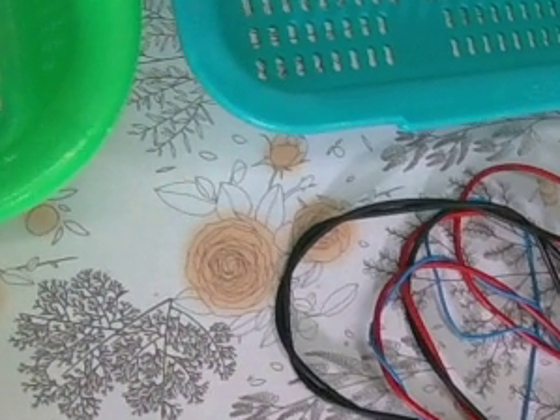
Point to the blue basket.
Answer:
(454, 79)

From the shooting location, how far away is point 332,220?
322 mm

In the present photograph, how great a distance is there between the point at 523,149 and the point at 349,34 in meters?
0.10

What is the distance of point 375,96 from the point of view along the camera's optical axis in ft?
0.74

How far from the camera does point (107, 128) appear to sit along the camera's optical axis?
215 mm

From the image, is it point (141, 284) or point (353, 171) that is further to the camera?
point (353, 171)

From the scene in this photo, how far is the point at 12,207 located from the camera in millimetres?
205

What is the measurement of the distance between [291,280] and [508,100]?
4.97 inches

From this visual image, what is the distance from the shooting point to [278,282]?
31.6 cm

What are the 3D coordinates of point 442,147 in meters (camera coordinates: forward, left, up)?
(0.344, -0.078, 0.030)

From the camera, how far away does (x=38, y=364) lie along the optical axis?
0.951 feet

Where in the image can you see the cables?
(491, 362)

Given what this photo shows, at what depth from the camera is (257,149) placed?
32.4 centimetres

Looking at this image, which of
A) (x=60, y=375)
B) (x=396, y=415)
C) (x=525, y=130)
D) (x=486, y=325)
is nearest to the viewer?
(x=60, y=375)

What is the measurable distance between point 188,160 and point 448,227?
124 millimetres

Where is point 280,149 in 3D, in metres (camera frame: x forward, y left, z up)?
(0.326, 0.000, 0.027)

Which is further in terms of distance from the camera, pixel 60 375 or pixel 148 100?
pixel 148 100

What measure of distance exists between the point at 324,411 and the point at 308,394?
0.40 inches

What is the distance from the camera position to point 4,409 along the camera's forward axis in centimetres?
28.5
